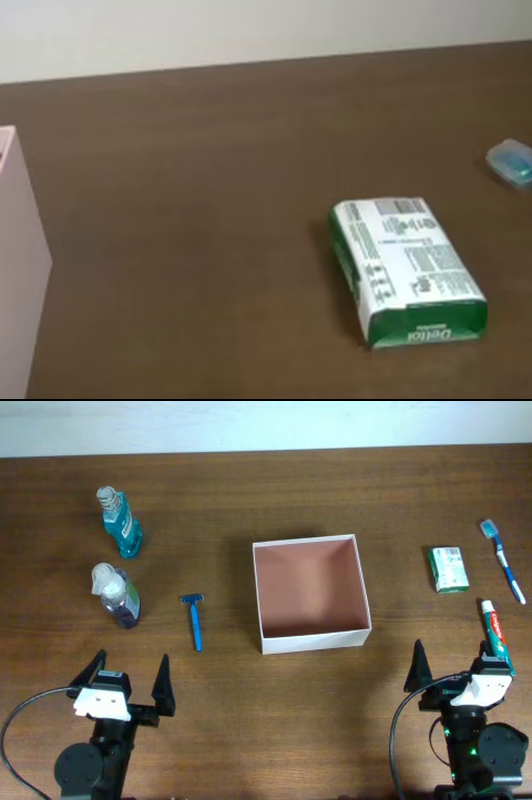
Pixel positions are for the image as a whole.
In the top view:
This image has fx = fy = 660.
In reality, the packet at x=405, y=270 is 2.3 in wide.
